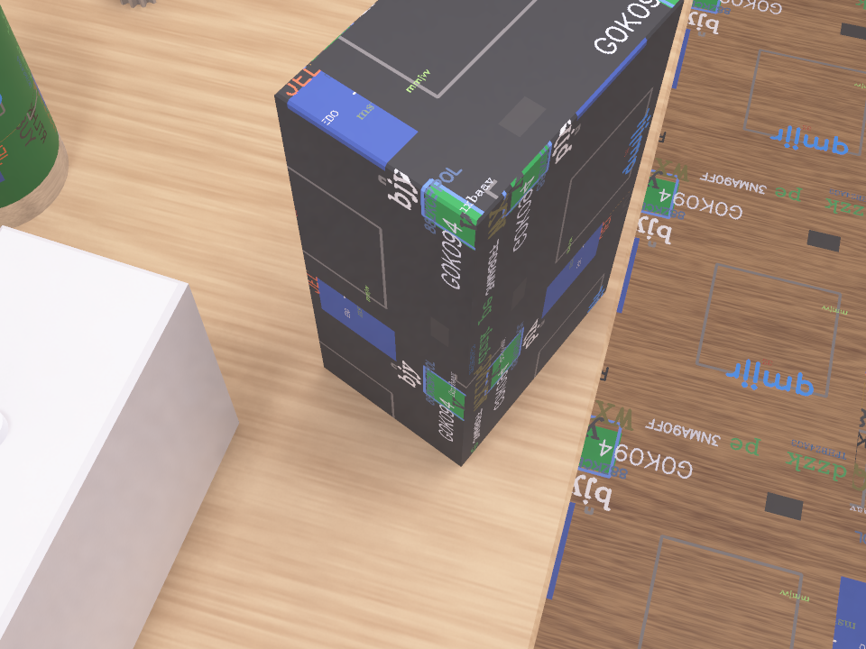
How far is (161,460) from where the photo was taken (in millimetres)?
364

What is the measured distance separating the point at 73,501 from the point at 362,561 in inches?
5.10

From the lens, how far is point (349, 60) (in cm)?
30.8

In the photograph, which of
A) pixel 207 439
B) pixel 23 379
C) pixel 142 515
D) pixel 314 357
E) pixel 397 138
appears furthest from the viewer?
pixel 314 357

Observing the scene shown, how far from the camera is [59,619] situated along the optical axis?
32.3cm

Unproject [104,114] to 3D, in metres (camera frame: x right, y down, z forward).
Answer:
(-0.147, -0.094, 0.507)

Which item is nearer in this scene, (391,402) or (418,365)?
(418,365)

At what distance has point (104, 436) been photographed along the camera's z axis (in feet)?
1.040

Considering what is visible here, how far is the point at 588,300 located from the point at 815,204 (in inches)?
49.03

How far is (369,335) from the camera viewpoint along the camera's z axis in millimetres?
388

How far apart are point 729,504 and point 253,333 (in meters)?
1.038

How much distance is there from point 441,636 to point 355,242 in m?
0.148

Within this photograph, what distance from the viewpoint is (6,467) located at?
1.021ft

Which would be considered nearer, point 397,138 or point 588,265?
point 397,138

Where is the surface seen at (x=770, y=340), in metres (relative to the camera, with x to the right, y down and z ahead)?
(0.442, 0.021, 1.482)

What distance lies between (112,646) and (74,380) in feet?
0.334

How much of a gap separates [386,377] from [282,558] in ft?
0.249

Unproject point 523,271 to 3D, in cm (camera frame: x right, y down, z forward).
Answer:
(2.7, -1.6, 34.3)

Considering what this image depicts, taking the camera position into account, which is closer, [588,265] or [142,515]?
[142,515]

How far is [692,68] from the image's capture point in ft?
5.590

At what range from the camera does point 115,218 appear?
48.0 centimetres

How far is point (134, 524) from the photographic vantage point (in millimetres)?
358

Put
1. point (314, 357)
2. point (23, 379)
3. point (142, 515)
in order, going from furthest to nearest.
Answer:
point (314, 357)
point (142, 515)
point (23, 379)
